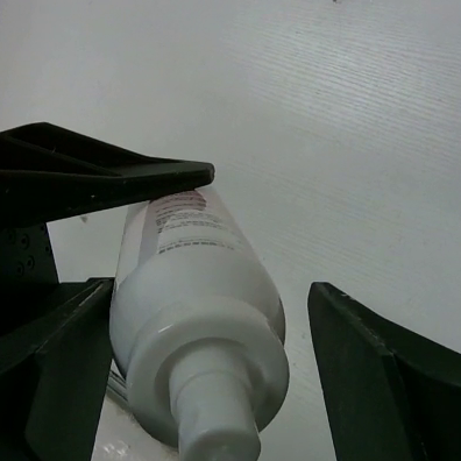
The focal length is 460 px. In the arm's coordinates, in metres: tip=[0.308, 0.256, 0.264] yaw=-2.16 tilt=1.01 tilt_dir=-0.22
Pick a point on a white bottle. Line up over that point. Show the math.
White bottle: at (197, 312)
Where the gripper would land: (212, 290)
Error right in the image ≈ 0.027 m, ignoring height (the point only appears left of the landing spot because of the viewpoint)
Error up in the image ≈ 0.001 m
Image right, in the arm's axes = (cos(yaw), sin(yaw)) = (cos(-2.16), sin(-2.16)) = (-0.556, -0.831)
Image up, in the arm's axes = (-sin(yaw), cos(yaw)) = (0.831, -0.556)
Move = error right · image right + error up · image up = 0.027 · (-0.556, -0.831) + 0.001 · (0.831, -0.556) = (-0.014, -0.023) m
New position = tip + move = (0.308, 0.256) + (-0.014, -0.023) = (0.294, 0.233) m
Distance to move = √((-0.014)² + (-0.023)²) = 0.027 m
Lined up before moving (within 0.02 m)? 0.027 ≥ 0.02, so no
